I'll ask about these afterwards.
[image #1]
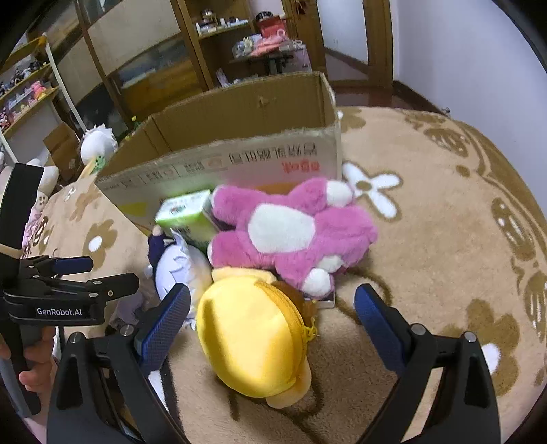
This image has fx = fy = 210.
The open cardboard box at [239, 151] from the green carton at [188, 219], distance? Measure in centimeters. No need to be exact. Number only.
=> 6
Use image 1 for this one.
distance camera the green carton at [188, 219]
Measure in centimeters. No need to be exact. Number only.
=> 15
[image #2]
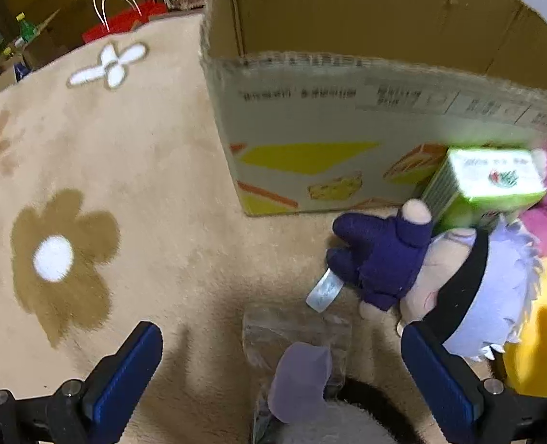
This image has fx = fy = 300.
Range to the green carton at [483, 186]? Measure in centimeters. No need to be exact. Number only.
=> 10
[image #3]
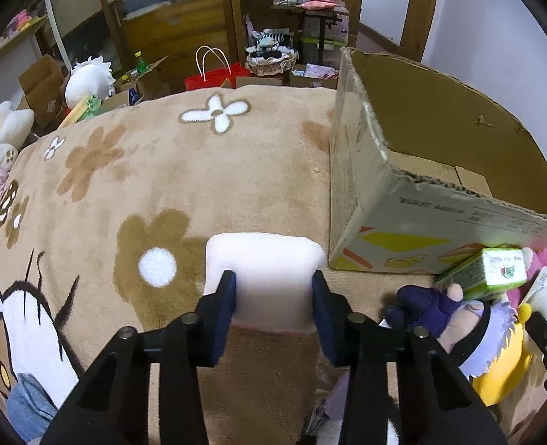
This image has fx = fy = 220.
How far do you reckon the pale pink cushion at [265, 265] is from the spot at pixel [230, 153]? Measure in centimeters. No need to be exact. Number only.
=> 15
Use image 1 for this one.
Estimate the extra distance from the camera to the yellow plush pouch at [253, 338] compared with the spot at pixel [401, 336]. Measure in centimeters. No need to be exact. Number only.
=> 5
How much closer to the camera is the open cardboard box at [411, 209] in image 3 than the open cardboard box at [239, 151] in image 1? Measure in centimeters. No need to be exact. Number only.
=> 5
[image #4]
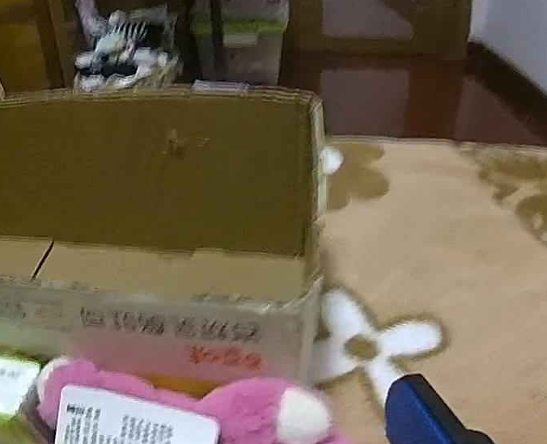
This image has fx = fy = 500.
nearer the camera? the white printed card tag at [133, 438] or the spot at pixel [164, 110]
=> white printed card tag at [133, 438]
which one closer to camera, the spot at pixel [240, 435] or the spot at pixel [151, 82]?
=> spot at pixel [240, 435]
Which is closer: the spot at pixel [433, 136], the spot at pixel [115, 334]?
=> spot at pixel [115, 334]
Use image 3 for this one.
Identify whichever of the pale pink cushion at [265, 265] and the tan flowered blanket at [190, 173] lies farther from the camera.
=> tan flowered blanket
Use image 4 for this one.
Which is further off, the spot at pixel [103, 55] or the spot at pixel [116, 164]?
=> spot at pixel [103, 55]
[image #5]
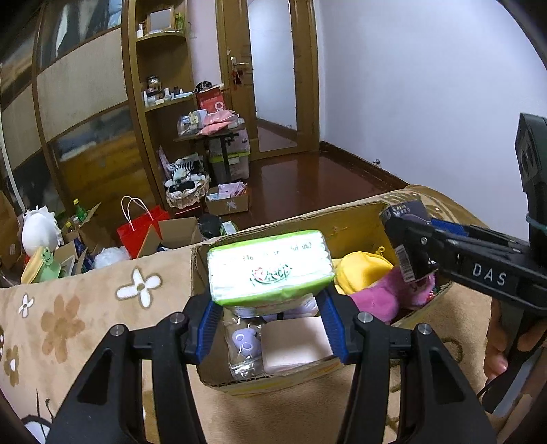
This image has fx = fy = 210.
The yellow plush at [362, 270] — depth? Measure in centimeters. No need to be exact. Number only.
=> 23
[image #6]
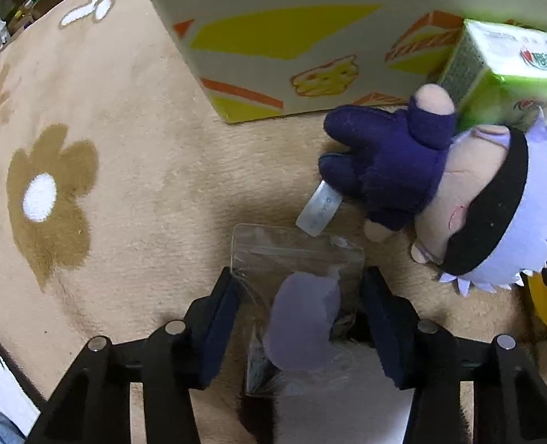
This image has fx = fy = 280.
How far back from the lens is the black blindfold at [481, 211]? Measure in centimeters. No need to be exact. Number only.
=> 7
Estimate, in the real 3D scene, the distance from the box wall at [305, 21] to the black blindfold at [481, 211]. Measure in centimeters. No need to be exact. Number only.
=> 8
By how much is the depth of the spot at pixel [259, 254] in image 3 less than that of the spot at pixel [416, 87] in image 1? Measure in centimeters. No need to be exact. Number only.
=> 102
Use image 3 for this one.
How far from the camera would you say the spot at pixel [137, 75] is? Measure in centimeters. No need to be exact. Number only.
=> 70
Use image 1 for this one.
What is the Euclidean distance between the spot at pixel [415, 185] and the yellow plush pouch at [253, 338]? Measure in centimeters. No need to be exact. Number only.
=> 22
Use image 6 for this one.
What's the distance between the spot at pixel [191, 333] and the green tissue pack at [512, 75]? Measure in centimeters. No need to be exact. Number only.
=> 13
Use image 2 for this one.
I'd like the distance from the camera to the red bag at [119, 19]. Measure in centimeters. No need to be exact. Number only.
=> 56
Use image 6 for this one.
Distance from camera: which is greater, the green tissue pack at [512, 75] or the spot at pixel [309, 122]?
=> spot at pixel [309, 122]
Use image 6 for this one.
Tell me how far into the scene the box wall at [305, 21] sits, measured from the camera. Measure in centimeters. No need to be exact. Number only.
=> 7
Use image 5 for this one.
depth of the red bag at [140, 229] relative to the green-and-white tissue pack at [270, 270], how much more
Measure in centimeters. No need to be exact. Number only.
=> 61
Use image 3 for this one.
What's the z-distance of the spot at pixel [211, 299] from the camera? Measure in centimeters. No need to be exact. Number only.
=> 9
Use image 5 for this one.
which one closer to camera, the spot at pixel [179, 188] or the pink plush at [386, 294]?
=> pink plush at [386, 294]
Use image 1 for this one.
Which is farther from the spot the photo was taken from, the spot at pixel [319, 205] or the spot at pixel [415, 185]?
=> spot at pixel [415, 185]
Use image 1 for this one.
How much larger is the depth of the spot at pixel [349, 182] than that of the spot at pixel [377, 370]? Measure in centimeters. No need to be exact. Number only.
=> 11
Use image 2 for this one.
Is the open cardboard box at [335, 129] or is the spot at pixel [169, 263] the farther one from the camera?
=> spot at pixel [169, 263]
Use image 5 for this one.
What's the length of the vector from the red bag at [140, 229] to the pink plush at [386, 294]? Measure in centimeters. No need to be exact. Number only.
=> 80
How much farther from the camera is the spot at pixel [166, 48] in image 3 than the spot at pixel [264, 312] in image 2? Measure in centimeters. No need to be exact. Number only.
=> 70
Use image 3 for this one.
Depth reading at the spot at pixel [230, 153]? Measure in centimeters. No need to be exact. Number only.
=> 22
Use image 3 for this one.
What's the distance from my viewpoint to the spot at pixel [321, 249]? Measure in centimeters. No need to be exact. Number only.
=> 12
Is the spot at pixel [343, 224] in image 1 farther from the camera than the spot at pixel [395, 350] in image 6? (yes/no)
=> yes
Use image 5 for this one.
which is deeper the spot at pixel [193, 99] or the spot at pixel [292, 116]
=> spot at pixel [292, 116]
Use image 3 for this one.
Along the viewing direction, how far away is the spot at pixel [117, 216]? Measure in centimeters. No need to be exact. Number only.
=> 19
